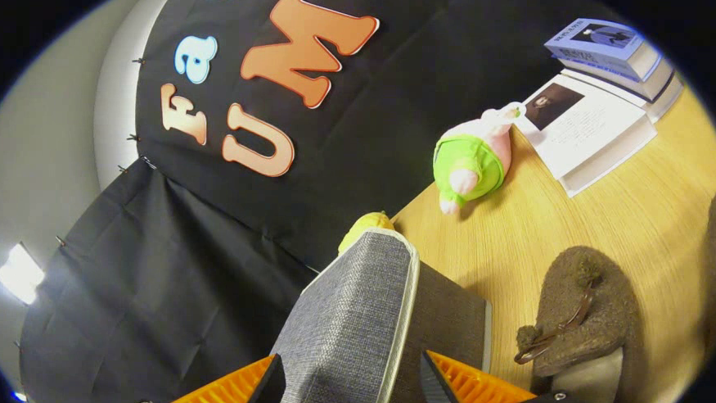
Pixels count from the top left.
Prompt: When you look at this picture and think about how far things are from the camera, which would you say is nearer, the point at 204,363 or the point at 170,278?
Options: the point at 204,363 | the point at 170,278
Response: the point at 204,363

Prompt: When you look at this picture and think about how far things are from the camera, which would you say is nearer, the point at 505,79 or the point at 346,85?
Options: the point at 346,85 | the point at 505,79
Response: the point at 505,79

Prompt: When you look at this picture and think about how far things are from the camera, which would you say is nearer, the point at 502,395 or the point at 277,60?
Options: the point at 277,60 | the point at 502,395
Response: the point at 502,395

Prompt: In this picture, how far from the camera is the point at 398,168?
Options: 9.8 cm | 39.3 cm | 19.6 cm | 78.6 cm
Response: 78.6 cm

